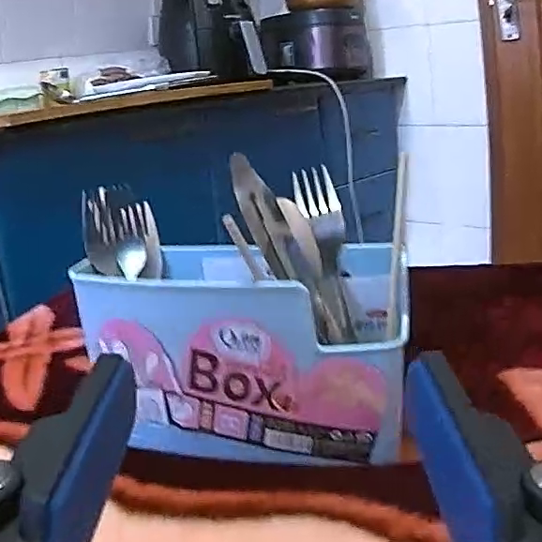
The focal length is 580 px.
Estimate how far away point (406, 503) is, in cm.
25.7
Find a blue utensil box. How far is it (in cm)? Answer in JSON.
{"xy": [232, 368], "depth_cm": 29.8}
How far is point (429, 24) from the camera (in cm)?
154.3
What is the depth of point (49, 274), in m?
0.878
